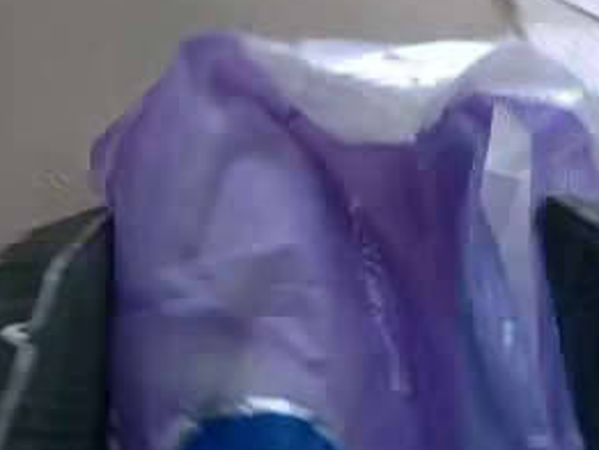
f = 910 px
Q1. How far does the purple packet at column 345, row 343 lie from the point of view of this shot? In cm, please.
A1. 10.0 cm

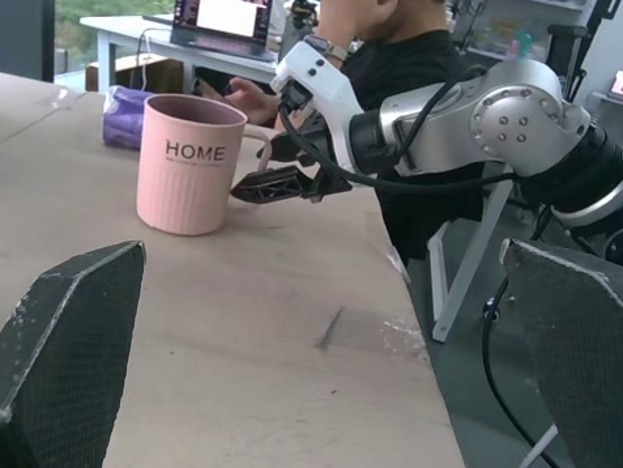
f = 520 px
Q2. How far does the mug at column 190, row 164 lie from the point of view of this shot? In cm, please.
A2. 38.2 cm

